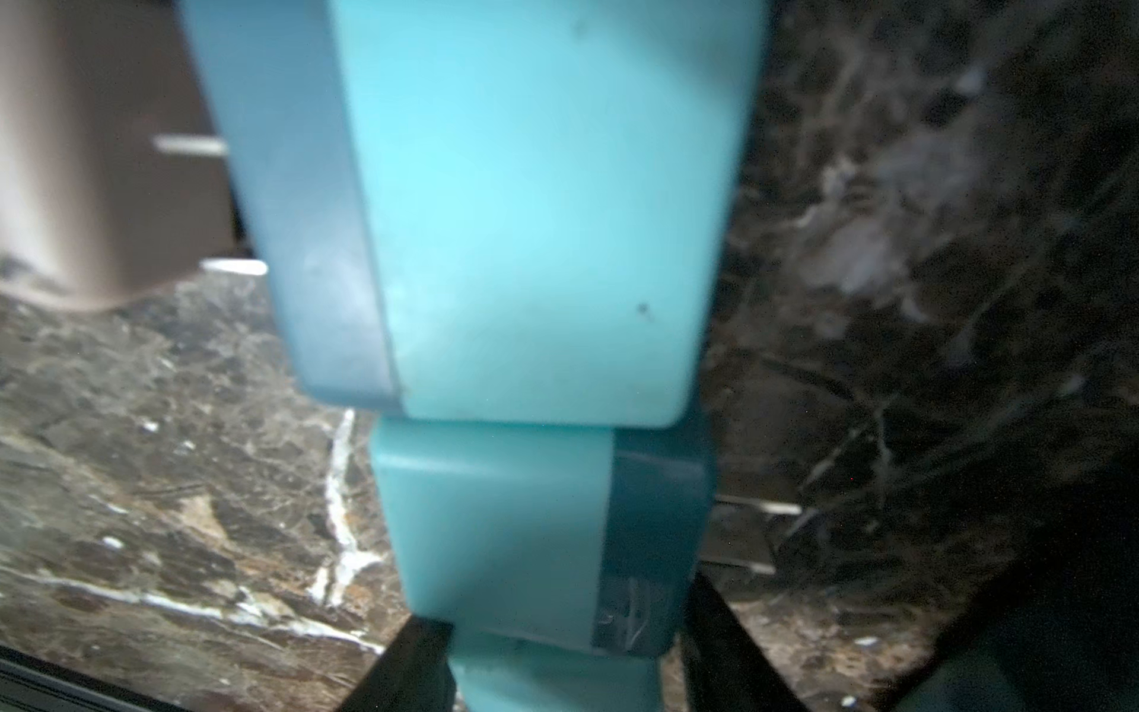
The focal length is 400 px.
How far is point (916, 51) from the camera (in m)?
0.048
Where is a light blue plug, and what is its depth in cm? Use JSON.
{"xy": [535, 524], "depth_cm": 5.3}
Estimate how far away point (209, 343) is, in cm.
7.8
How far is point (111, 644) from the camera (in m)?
0.143
